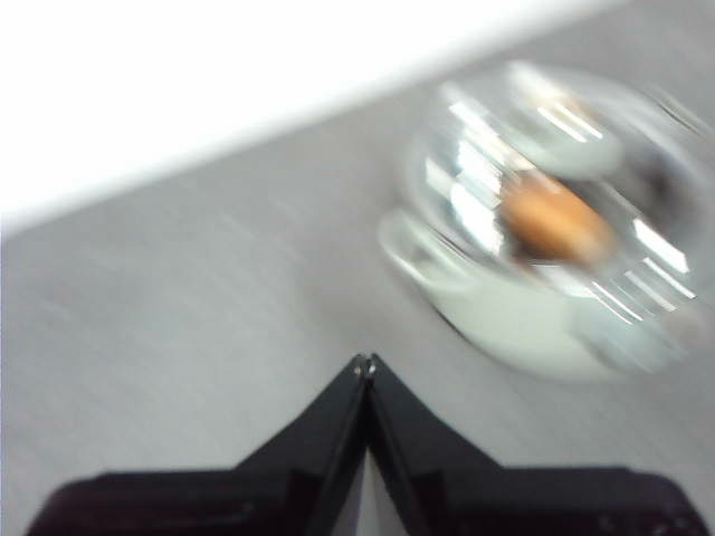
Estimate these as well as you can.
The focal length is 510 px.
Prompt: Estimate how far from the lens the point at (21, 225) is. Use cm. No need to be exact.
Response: Roughly 72cm from the viewpoint.

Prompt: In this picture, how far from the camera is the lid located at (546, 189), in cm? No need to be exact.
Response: Its depth is about 47cm.

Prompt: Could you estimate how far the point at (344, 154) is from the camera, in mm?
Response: Roughly 694mm.

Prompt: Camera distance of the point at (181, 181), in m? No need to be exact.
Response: It's about 0.72m away.

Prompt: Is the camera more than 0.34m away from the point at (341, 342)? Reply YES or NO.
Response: YES

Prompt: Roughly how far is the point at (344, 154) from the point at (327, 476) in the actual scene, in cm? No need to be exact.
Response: Just about 65cm.

